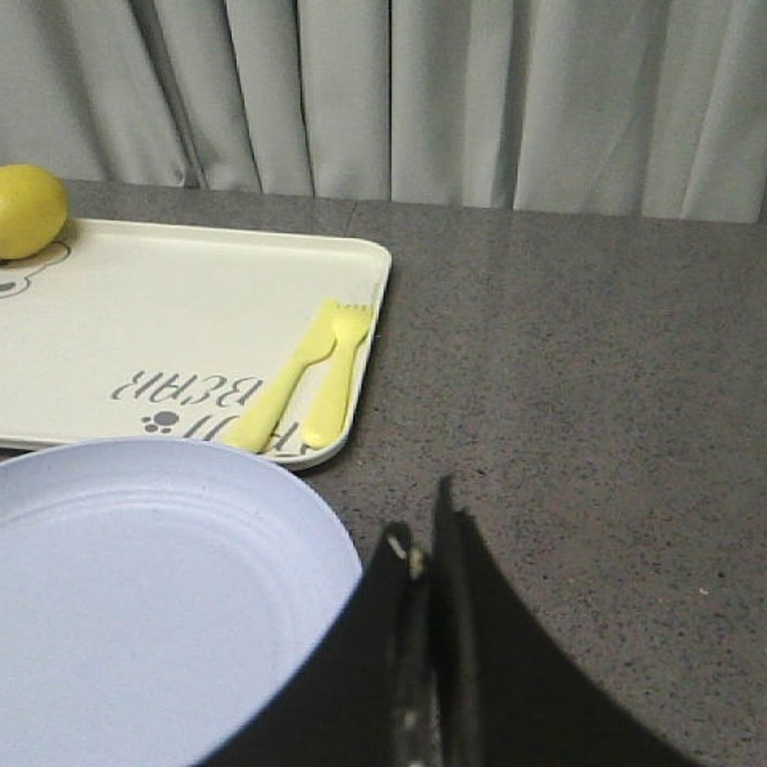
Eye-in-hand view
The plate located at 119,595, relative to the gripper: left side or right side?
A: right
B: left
B

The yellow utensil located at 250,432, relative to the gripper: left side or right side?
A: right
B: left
B

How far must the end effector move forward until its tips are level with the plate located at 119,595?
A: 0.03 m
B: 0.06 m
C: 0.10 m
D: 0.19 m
D

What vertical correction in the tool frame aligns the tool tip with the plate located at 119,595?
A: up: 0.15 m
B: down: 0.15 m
B

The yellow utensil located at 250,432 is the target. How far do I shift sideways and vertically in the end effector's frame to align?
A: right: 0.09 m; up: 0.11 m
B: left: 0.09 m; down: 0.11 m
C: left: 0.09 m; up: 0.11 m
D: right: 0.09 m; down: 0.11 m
B

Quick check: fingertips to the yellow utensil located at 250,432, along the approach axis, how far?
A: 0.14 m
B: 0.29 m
B

